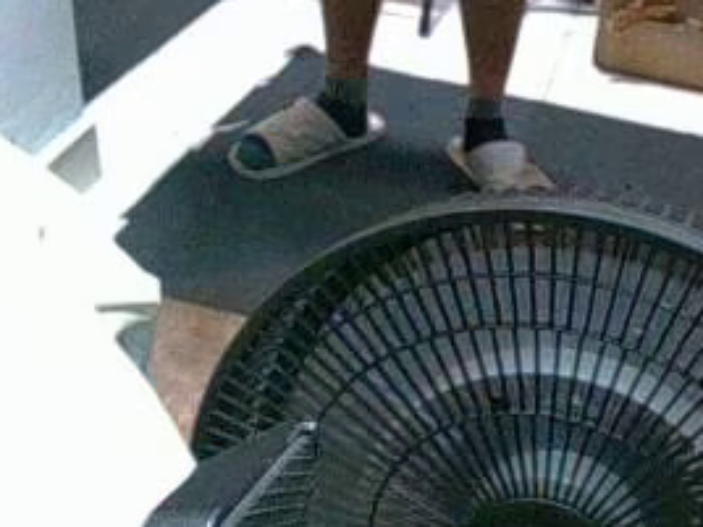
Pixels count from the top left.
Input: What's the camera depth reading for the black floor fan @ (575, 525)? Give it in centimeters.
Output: Around 46.2 cm.
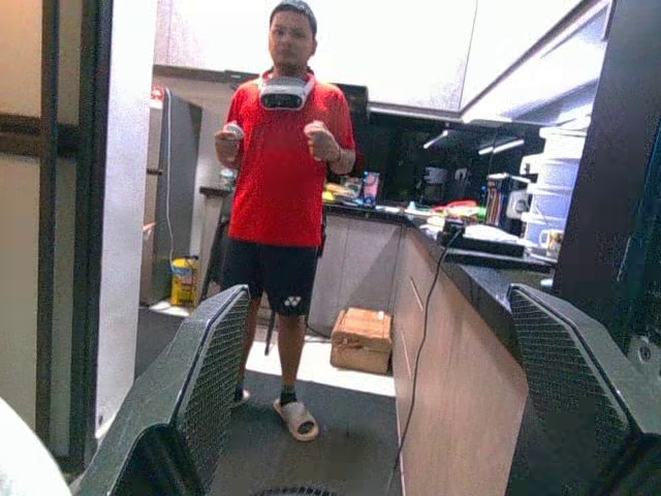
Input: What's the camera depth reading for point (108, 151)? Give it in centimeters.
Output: Around 118.7 cm.
